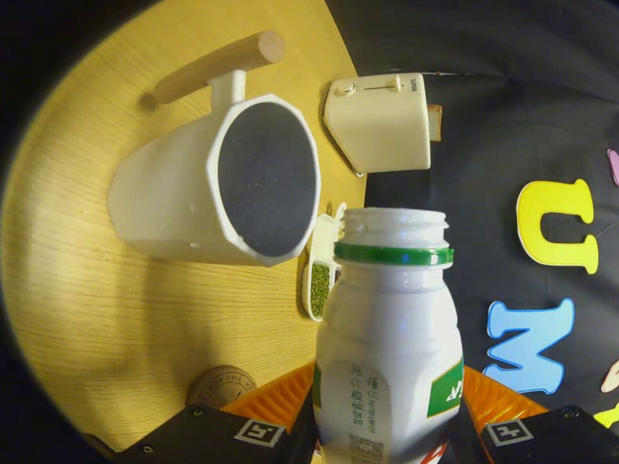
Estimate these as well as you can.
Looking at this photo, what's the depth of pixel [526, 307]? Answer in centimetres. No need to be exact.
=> Around 46 cm.
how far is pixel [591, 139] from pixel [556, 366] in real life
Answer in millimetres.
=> It's about 834 mm.
